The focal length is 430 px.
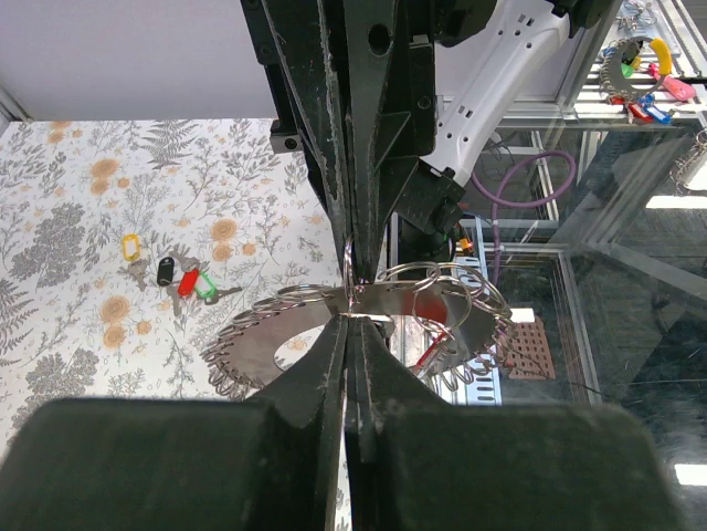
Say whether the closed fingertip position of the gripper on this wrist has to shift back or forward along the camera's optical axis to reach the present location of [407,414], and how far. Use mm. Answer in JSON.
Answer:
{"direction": "back", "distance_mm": 116}

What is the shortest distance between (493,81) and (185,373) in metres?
0.488

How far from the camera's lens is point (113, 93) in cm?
78.8

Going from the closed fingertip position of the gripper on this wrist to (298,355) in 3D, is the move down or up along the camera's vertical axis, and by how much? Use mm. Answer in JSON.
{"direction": "down", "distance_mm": 86}

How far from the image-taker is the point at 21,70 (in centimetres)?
75.6

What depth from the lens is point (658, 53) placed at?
2.512 ft

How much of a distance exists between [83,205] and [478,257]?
2.020 feet

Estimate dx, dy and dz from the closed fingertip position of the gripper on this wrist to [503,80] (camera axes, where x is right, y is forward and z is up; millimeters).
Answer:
(157, 296, 218)

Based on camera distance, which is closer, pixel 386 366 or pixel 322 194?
pixel 386 366

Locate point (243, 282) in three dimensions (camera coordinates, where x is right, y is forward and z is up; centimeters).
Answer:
(-15.5, 59.0, -1.5)

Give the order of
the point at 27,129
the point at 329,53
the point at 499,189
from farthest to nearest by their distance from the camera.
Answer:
1. the point at 27,129
2. the point at 499,189
3. the point at 329,53

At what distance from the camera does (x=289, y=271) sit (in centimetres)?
59.5

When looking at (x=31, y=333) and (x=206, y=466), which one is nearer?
(x=206, y=466)

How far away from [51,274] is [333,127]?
2.094ft

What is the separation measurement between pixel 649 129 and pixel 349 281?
2.567ft

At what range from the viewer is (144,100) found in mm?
797

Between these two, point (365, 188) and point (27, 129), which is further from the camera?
point (27, 129)

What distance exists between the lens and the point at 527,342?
0.528 metres

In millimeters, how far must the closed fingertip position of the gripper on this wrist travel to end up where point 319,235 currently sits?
482

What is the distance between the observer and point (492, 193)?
655 mm

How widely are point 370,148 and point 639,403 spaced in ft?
1.645

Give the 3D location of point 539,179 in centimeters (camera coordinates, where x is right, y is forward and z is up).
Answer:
(28.4, 66.2, 14.2)

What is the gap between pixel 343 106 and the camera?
0.486ft

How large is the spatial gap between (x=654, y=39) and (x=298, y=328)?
940 mm

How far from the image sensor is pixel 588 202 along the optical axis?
0.637 metres

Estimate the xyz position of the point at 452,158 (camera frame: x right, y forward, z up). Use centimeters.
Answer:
(10.4, 46.7, 12.2)

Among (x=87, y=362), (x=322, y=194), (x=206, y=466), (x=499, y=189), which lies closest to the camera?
(x=206, y=466)
